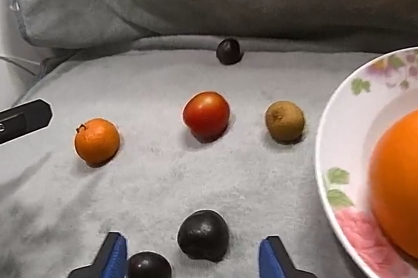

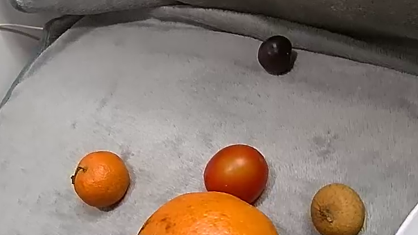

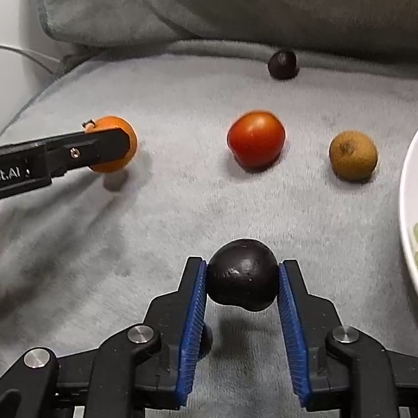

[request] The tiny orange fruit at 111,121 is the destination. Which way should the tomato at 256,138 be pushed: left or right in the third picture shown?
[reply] Left
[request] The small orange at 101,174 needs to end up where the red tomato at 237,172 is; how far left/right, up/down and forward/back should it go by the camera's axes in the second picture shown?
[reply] 80 mm right, 3 mm up, 40 mm back
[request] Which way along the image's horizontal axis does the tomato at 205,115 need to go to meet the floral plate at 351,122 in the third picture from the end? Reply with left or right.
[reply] Right
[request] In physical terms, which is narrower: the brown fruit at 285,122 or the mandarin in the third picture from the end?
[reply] The brown fruit
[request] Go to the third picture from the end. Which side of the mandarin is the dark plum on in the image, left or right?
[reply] Right
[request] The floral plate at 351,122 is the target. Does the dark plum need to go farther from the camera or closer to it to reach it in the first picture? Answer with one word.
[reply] Closer
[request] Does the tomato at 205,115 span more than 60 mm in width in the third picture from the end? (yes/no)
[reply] No
